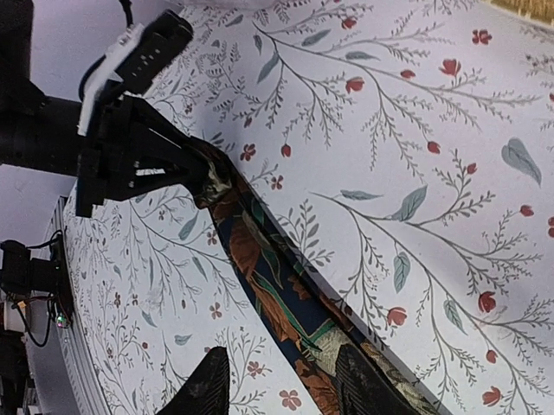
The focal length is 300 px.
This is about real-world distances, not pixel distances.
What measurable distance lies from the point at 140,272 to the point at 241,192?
16.4 centimetres

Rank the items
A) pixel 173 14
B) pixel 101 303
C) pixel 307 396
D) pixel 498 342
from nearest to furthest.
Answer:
1. pixel 498 342
2. pixel 173 14
3. pixel 307 396
4. pixel 101 303

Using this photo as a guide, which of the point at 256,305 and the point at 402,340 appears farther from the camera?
the point at 256,305

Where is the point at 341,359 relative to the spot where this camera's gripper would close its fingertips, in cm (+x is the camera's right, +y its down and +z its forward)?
(1.9, -0.3, -0.9)

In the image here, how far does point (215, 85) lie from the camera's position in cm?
30.9

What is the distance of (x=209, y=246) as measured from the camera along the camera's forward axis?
0.817 feet

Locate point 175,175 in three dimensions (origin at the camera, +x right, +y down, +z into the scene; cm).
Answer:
(-8.4, -2.4, 23.0)

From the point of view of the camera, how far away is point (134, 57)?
0.470ft

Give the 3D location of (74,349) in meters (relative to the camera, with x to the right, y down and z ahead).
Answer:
(-0.348, 0.248, 0.380)

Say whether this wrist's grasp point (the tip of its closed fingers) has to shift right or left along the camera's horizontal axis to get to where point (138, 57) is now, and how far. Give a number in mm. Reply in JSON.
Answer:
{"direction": "left", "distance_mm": 83}

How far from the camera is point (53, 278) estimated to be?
0.427 m

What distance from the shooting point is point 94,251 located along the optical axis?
389mm

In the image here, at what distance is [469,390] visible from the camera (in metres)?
0.117

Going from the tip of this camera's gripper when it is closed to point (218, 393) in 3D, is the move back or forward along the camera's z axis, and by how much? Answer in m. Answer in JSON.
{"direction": "back", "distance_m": 0.018}

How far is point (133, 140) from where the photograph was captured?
0.593 ft

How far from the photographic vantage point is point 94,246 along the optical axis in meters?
0.392

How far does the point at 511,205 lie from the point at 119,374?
1.382 feet

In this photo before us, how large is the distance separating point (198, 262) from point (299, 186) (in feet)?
0.373

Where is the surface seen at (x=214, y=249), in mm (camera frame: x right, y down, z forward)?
(-54, 38, 245)

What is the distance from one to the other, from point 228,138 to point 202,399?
9.36 inches

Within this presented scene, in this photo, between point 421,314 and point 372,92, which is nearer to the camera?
point 421,314

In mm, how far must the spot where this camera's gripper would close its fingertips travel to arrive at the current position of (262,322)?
114

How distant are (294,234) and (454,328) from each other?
122 millimetres

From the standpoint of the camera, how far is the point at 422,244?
15.6 centimetres

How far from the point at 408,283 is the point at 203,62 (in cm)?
33.7

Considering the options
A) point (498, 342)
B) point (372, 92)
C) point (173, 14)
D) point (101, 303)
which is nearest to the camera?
point (498, 342)
